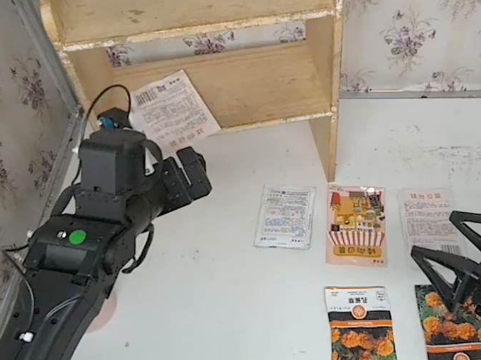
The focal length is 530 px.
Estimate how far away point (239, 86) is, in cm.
95.0
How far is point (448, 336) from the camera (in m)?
0.88
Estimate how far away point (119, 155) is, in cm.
53.6
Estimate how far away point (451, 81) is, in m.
1.26
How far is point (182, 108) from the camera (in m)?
0.91
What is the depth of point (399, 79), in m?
1.25
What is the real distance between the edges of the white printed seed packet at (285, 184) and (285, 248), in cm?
13.5
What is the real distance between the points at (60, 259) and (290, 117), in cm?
48.6
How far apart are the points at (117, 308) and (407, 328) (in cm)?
49.9
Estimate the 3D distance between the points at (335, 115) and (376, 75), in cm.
35.7
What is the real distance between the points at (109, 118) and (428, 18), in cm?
73.5
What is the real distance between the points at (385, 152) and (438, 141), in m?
0.12
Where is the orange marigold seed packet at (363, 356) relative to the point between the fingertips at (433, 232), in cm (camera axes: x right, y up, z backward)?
-6.4, -23.4, -20.9
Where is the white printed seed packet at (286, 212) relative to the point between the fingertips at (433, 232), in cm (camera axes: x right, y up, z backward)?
-19.6, -2.5, -38.5
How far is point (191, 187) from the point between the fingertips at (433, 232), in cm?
30.8
